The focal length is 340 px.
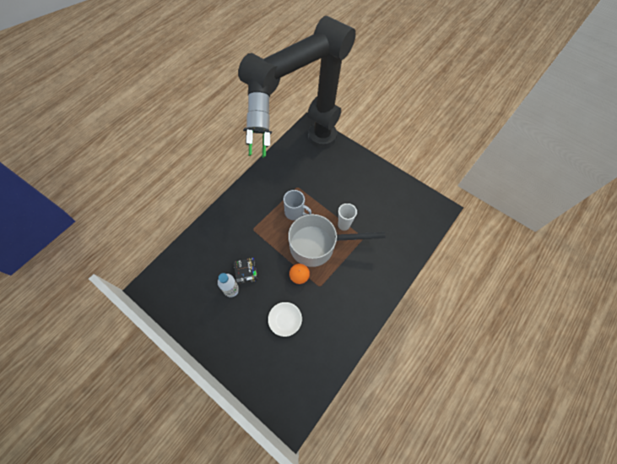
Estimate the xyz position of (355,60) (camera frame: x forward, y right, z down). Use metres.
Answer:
(2.588, 0.352, -1.283)

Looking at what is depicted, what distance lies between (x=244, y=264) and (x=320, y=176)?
491 mm

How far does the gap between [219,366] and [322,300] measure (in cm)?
40.3

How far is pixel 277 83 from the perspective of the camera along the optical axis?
1138mm

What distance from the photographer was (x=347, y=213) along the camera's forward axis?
1298mm

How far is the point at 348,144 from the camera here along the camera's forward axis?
150.5 cm

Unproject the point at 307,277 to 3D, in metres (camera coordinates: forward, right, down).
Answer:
(1.200, -0.004, 0.160)

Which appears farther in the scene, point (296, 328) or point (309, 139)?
point (309, 139)

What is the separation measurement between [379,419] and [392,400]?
0.105m

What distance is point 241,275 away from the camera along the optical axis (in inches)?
47.86

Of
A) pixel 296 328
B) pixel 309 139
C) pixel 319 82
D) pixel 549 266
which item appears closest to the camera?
pixel 296 328

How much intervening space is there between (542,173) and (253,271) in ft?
4.902

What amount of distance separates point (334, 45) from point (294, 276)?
756 mm

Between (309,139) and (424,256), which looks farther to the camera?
(309,139)

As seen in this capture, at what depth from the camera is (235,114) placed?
2.345 m

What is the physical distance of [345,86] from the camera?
247.4 centimetres

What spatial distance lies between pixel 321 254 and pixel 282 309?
9.75 inches

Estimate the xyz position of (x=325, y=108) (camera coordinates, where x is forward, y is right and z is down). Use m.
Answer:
(1.320, 0.064, -0.471)

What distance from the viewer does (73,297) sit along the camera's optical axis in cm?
179.4

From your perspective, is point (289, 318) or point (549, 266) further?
point (549, 266)

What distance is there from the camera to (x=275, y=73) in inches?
43.10

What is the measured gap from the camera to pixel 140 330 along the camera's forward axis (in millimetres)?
1733

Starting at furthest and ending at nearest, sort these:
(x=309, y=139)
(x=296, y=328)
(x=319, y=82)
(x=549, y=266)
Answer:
(x=549, y=266), (x=309, y=139), (x=319, y=82), (x=296, y=328)
